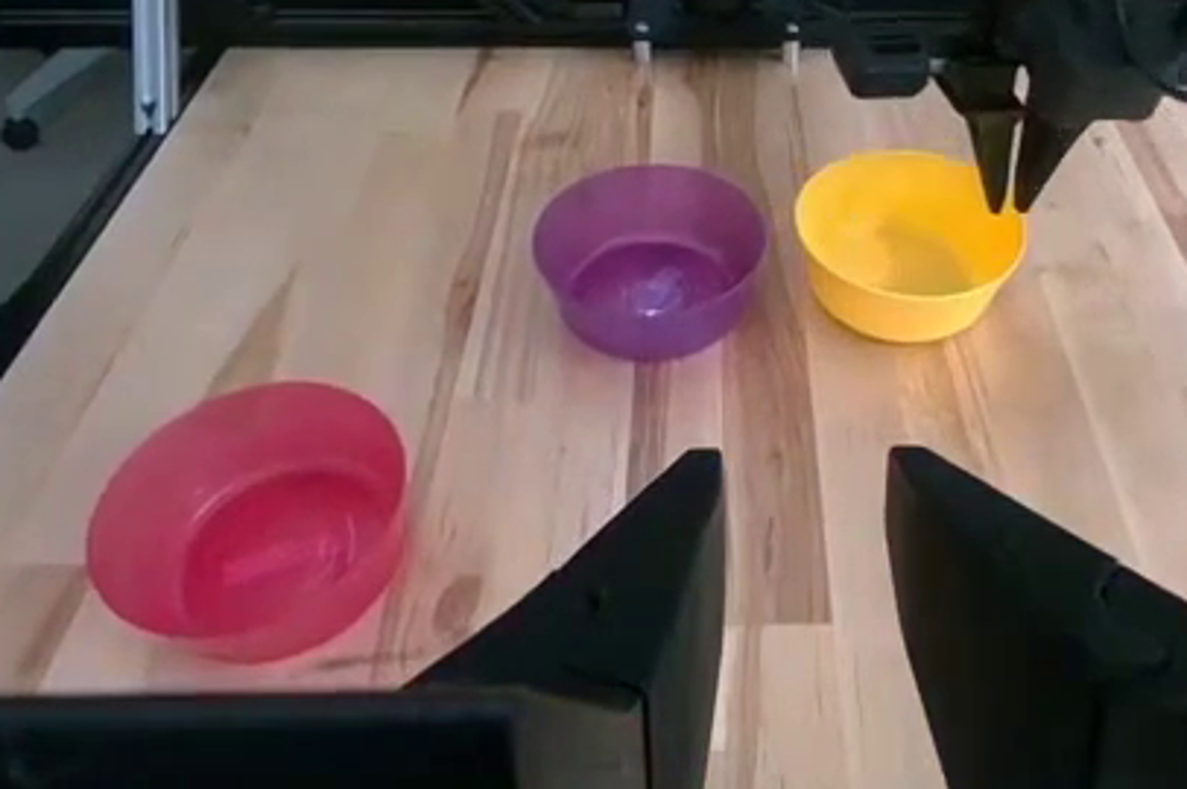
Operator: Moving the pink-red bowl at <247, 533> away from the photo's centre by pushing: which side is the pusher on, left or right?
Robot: Right
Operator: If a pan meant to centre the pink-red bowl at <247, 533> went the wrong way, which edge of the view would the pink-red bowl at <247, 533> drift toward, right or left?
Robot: Left
